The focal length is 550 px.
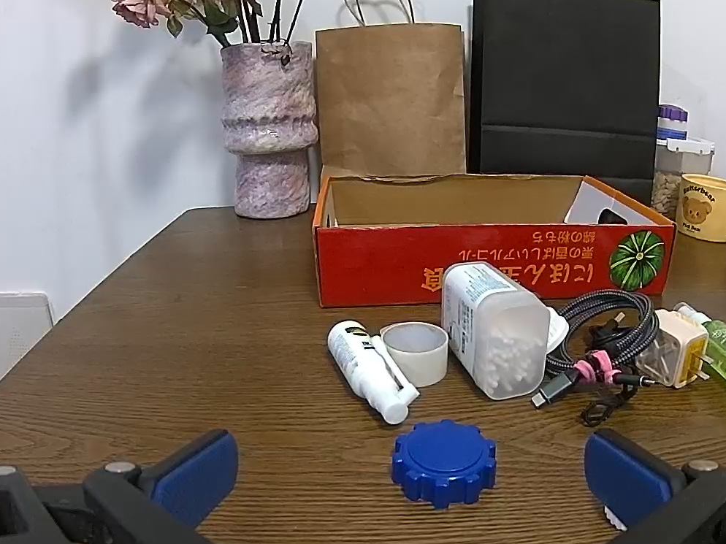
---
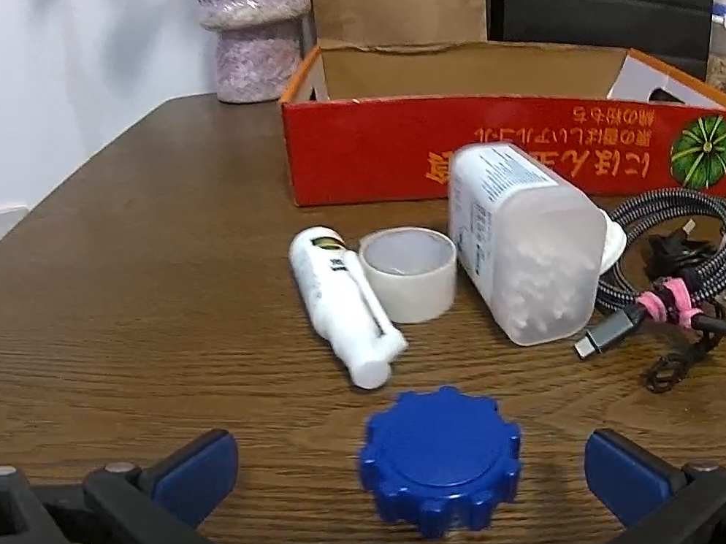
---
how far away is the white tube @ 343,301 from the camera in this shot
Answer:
Approximately 9 inches
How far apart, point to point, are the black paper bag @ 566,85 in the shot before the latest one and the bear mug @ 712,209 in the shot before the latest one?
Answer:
Approximately 10 inches
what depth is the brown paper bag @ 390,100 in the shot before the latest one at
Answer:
Approximately 28 inches
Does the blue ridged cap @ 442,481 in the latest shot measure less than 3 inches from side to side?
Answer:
Yes
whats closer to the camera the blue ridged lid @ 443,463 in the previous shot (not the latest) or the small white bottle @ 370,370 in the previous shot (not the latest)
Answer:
The blue ridged lid
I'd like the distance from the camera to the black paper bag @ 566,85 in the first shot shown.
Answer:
Approximately 26 inches
